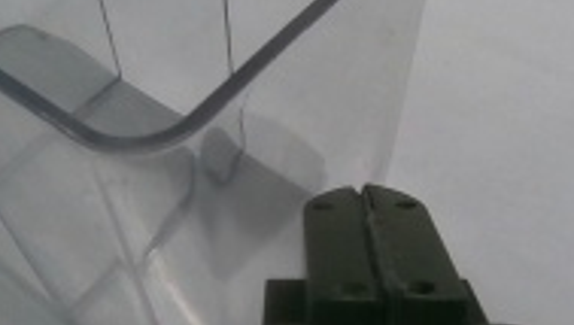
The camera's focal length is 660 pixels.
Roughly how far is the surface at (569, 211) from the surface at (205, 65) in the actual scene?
The distance is about 108 mm.
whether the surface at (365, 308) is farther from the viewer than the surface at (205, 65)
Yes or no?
no
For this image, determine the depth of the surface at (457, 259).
That's 152 mm.
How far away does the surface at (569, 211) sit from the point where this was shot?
It's roughly 161 mm from the lens.
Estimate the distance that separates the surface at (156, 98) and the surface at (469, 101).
It's about 88 mm.
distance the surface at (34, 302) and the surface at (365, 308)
Roughly 93 mm in a straight line.
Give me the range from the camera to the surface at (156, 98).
The camera is 190 mm from the surface at (156, 98).
